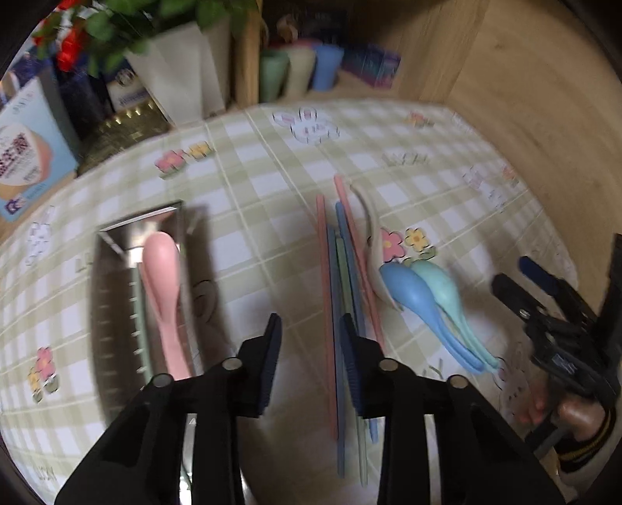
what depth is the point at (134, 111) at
35.5 cm
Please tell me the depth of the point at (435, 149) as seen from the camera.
34.7 cm
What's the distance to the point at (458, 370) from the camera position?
18.0 cm
